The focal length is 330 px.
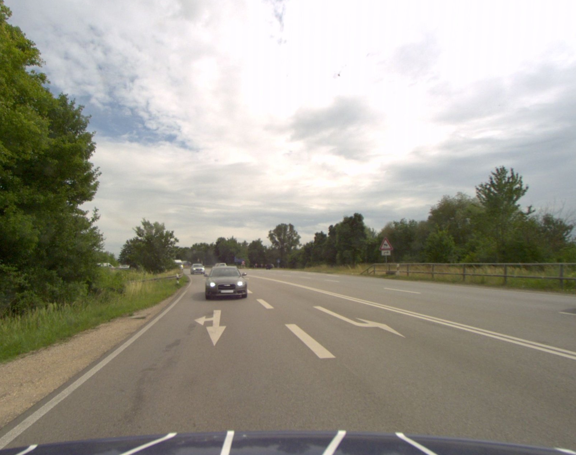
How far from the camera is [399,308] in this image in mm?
11606

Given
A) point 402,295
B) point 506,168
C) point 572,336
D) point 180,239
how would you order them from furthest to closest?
point 180,239
point 506,168
point 402,295
point 572,336

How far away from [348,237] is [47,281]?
4378cm

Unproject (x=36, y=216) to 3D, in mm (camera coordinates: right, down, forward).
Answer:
(-8835, -450, 10318)

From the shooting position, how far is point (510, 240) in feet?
105

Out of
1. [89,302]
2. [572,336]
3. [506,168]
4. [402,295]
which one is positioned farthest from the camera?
[506,168]

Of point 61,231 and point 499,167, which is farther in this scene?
point 499,167

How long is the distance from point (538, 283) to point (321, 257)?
5482 cm

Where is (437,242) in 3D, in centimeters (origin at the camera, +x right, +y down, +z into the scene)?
(1688, 207, 4235)

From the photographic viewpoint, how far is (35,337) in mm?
7031

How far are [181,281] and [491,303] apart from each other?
19689 mm

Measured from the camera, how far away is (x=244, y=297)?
1488 cm

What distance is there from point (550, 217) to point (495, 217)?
18.4ft

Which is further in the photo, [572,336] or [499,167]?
[499,167]

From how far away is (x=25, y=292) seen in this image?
9227mm

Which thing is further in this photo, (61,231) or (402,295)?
(402,295)

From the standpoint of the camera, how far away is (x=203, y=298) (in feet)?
49.8

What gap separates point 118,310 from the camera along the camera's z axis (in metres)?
11.3

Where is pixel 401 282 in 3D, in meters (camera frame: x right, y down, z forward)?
(7.23, 3.77, 23.16)

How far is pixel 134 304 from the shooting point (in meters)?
12.9

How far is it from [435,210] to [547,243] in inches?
911

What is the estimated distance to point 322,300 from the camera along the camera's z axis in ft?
45.7

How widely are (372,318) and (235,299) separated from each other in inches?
283
